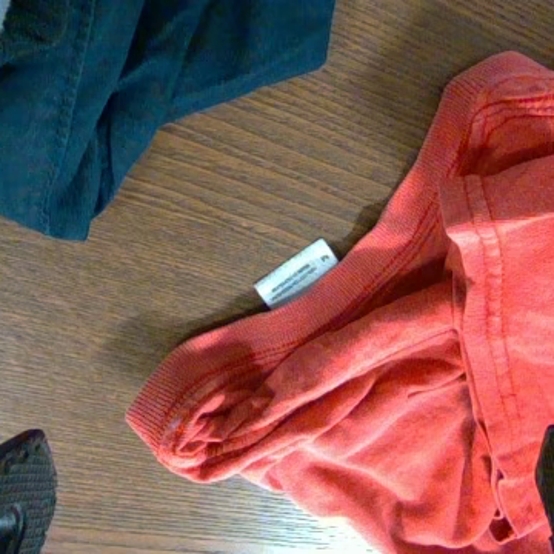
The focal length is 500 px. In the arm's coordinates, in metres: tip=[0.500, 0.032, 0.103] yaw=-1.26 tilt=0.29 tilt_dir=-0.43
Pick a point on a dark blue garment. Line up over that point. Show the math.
Dark blue garment: pixel (108, 66)
Going straight down, the gripper lands at: (245, 297)
Error right in the image ~ -0.040 m
Error up in the image ~ 0.078 m
Image right, in the arm's axes = (cos(yaw), sin(yaw)) = (cos(-1.26), sin(-1.26)) = (0.306, -0.952)
Image up, in the arm's axes = (-sin(yaw), cos(yaw)) = (0.952, 0.306)
Move = error right * image right + error up * image up = -0.040 * (0.306, -0.952) + 0.078 * (0.952, 0.306) = (0.062, 0.062) m
Goal = tip + move = (0.500, 0.032) + (0.062, 0.062) = (0.562, 0.094) m
Distance to move = sqrt(0.062**2 + 0.062**2) = 0.088 m
Lined up to begin with (within 0.02 m)? 0.088 >= 0.02, so no
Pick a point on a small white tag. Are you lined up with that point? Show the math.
Small white tag: pixel (300, 271)
Going straight down, the gripper lands at: (245, 297)
Error right in the image ~ 0.022 m
Error up in the image ~ 0.010 m
Image right, in the arm's axes = (cos(yaw), sin(yaw)) = (cos(-1.26), sin(-1.26)) = (0.306, -0.952)
Image up, in the arm's axes = (-sin(yaw), cos(yaw)) = (0.952, 0.306)
Move = error right * image right + error up * image up = 0.022 * (0.306, -0.952) + 0.010 * (0.952, 0.306) = (0.016, -0.018) m
Goal = tip + move = (0.500, 0.032) + (0.016, -0.018) = (0.516, 0.014) m
Distance to move = sqrt(0.016**2 + (-0.018)**2) = 0.024 m
Lined up (within 0.02 m)? 0.024 >= 0.02, so no
